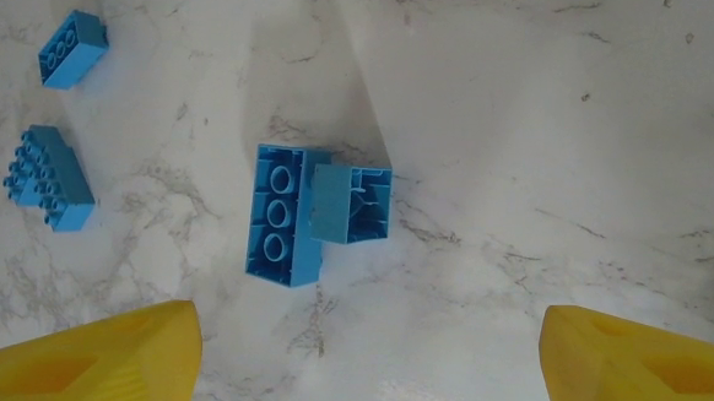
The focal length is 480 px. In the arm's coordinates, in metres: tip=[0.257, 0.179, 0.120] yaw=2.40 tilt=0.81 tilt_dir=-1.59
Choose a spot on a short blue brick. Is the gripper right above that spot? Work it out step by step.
Short blue brick: at (352, 202)
Going straight down, the gripper lands at: (535, 272)
Error right in the image ≈ -0.071 m
Error up in the image ≈ 0.026 m
Image right, in the arm's axes = (cos(yaw), sin(yaw)) = (cos(2.40), sin(2.40)) = (-0.737, 0.675)
Image up, in the arm's axes = (-sin(yaw), cos(yaw)) = (-0.675, -0.737)
Move = error right × image right + error up × image up = -0.071 × (-0.737, 0.675) + 0.026 × (-0.675, -0.737) = (0.035, -0.067) m
Target = tip + move = (0.257, 0.179) + (0.035, -0.067) = (0.292, 0.112) m
Distance to move = √(0.035² + (-0.067)²) = 0.076 m
Lined up (within 0.02 m)? 0.076 ≥ 0.02, so no
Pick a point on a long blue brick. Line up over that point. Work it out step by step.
Long blue brick: at (282, 231)
Going straight down, the gripper lands at: (535, 272)
Error right in the image ≈ -0.111 m
Error up in the image ≈ 0.013 m
Image right, in the arm's axes = (cos(yaw), sin(yaw)) = (cos(2.40), sin(2.40)) = (-0.737, 0.675)
Image up, in the arm's axes = (-sin(yaw), cos(yaw)) = (-0.675, -0.737)
Move = error right × image right + error up × image up = -0.111 × (-0.737, 0.675) + 0.013 × (-0.675, -0.737) = (0.073, -0.085) m
Target = tip + move = (0.257, 0.179) + (0.073, -0.085) = (0.330, 0.094) m
Distance to move = √(0.073² + (-0.085)²) = 0.112 m
Lined up already (within 0.02 m)? 0.112 ≥ 0.02, so no
